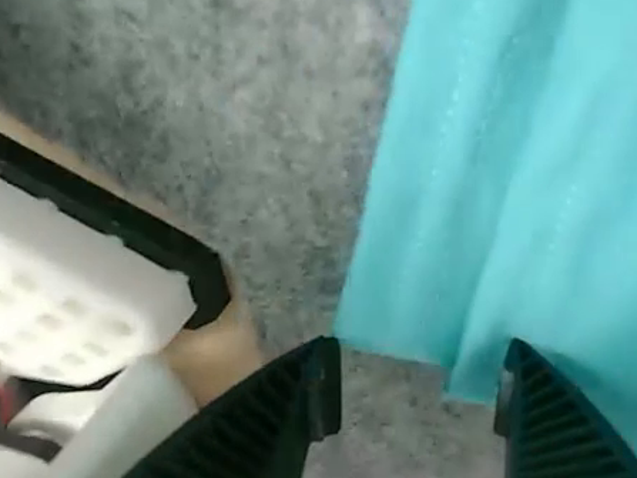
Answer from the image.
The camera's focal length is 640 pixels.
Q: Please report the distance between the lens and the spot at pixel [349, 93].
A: 10.9 cm
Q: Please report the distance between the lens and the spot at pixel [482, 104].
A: 10.3 cm
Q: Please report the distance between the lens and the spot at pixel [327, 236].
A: 12.5 cm
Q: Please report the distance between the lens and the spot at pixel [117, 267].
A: 13.6 cm
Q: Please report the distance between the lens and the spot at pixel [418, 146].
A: 11.0 cm
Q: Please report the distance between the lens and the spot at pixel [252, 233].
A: 13.1 cm
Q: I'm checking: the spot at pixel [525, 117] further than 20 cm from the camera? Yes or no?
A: no
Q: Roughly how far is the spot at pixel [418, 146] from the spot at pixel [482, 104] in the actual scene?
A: 1.3 cm
